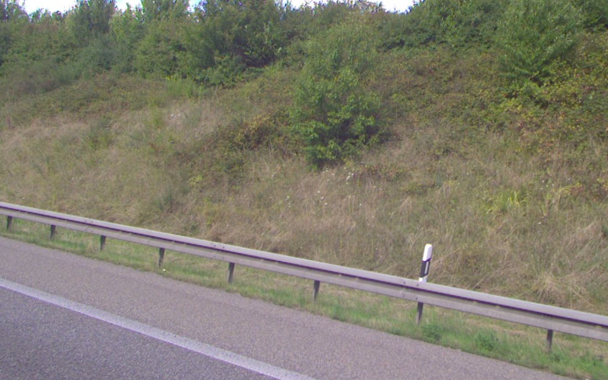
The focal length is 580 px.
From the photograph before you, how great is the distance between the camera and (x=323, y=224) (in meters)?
15.1

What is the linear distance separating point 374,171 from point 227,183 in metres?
4.74

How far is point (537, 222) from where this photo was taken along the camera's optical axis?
1331 centimetres

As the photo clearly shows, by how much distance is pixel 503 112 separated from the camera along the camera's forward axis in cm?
1882

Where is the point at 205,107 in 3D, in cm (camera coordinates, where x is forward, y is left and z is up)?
(2661, 435, 351)

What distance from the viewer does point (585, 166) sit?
14.7 metres

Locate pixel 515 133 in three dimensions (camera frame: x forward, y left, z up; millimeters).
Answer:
(17706, -6603, 1693)

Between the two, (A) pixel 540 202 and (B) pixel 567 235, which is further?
(A) pixel 540 202

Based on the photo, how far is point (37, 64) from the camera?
3666cm

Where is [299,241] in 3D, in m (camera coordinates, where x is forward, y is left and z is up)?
(14.60, 0.11, -1.25)

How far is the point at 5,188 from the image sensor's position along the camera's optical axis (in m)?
22.7

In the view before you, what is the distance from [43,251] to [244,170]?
818 cm

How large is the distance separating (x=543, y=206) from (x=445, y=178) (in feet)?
10.9

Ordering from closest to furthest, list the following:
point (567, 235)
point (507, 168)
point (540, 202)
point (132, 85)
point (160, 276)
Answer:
1. point (160, 276)
2. point (567, 235)
3. point (540, 202)
4. point (507, 168)
5. point (132, 85)

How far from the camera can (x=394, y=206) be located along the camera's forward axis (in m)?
15.7

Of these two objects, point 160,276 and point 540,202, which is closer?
point 160,276

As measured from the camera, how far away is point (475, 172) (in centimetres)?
1632

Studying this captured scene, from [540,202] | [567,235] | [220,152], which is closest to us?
[567,235]

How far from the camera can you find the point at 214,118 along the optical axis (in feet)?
87.8

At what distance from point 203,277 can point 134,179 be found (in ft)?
32.4

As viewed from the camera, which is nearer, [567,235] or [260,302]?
[260,302]

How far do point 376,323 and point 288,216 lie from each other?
7.73 meters

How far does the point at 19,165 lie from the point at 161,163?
7523 millimetres
